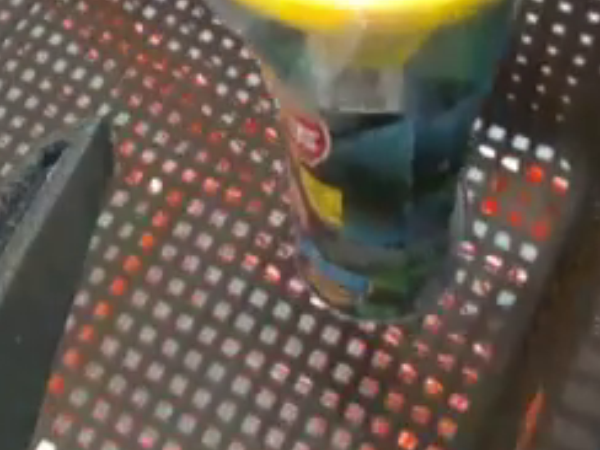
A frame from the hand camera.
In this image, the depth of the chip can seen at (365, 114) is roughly sixteen centimetres.
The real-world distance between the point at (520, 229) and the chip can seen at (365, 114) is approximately nineteen centimetres.
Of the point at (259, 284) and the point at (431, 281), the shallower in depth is the point at (431, 281).
